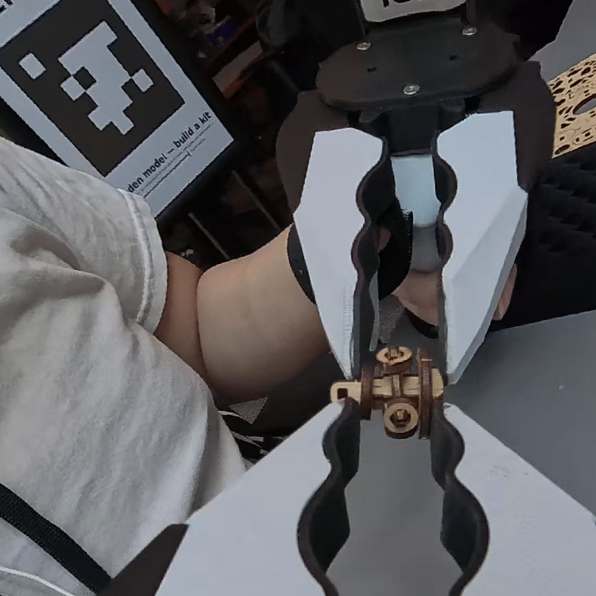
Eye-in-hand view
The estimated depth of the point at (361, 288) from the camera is 166 millimeters.
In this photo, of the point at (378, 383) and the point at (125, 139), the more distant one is the point at (125, 139).
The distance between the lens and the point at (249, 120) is 3396 millimeters.
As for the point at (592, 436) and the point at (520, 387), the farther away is the point at (520, 387).
